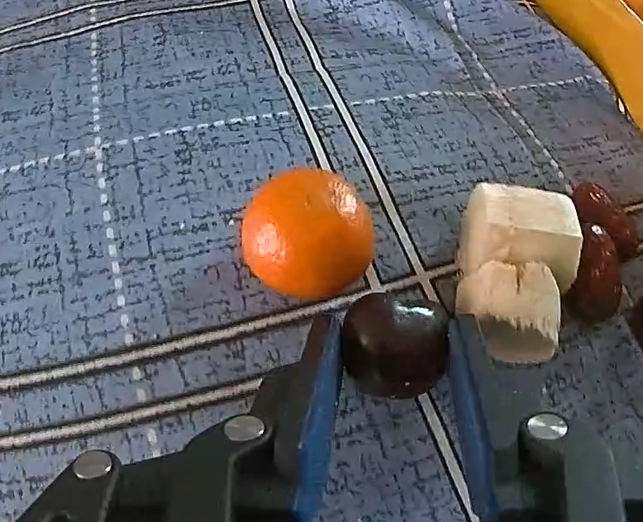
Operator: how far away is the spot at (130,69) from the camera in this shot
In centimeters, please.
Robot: Approximately 17.5 cm.
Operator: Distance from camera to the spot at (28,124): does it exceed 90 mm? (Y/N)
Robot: Y
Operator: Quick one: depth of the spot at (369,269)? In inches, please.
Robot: The spot at (369,269) sits about 5.9 in away.
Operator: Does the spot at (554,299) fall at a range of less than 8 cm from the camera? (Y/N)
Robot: N
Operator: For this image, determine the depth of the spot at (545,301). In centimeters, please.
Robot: Its depth is about 12.4 cm.
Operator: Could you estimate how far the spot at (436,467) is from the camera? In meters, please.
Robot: Estimated at 0.125 m.
